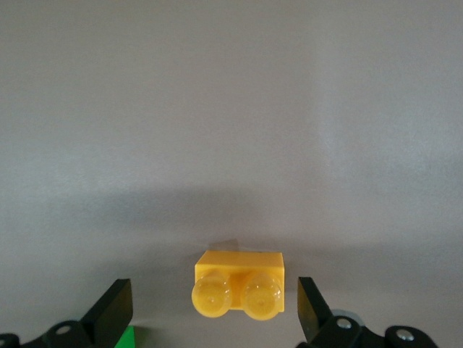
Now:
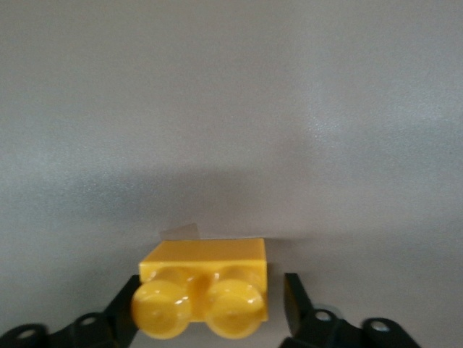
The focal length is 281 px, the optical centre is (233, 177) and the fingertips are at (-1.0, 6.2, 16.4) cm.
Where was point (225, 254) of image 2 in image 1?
[255, 261]
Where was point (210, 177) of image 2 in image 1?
[242, 198]
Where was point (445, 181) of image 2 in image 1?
[436, 203]
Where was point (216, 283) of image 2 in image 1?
[249, 281]
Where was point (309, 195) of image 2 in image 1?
[319, 215]
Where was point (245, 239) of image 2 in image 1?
[269, 252]
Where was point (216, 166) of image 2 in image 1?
[248, 191]
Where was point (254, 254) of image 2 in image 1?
[276, 263]
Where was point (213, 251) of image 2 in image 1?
[246, 259]
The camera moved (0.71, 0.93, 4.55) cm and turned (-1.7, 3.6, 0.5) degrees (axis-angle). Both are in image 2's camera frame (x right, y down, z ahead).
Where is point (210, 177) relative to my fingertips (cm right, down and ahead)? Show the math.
In image 1: (242, 198)
Lens distortion: small
Without the rotation = (242, 198) rotated by (1.7, -3.6, -0.5) degrees = (224, 190)
Disparity in x = 224 - 210 = 14 px
Pixels from centre = 224 - 233 = -9 px
Depth = (focal length × move right - pixels from centre × move ahead) / disparity = (281 × 0.71 - (-9) × 4.55) / 14 = (199.51 - (-40.95)) / 14 = 240.46 / 14 = 17.2 cm
Right of the camera = (x - centre x) × depth / focal length = (210 - 233) × 17.2 / 281 = -1.4 cm
Down from the camera = (y - centre y) × depth / focal length = (177 - 177) × 17.2 / 281 = 0.0 cm
From the fingertips = (right, down, depth) - fingertips = (-1.4, 0.0, 17.2) - (-1.0, 6.2, 16.4) = (-0.4, -6.2, 0.8) cm
If I closed now, would that point be between the fingertips? no
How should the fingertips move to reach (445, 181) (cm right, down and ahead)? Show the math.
In image 1: (436, 203)
Lens distortion: small
Without the rotation = (436, 203) rotated by (1.7, -3.6, -0.5) degrees = (410, 192)
Disparity in x = 410 - 445 = -35 px
Pixels from centre = 410 - 233 = 177 px
Depth = (focal length × move right - pixels from centre × move ahead) / disparity = (281 × 0.71 - 177 × 4.55) / (-35) = (199.51 - 805.35) / (-35) = -605.84 / (-35) = 17.3 cm
Right of the camera ≈ 13.2 cm
Down from the camera ≈ 0.3 cm
From the fingertips = (right, down, depth) - fingertips = (13.2, 0.3, 17.3) - (-1.0, 6.2, 16.4) = (14.2, -5.9, 0.9) cm
If I closed now, would that point be between the fingertips? no
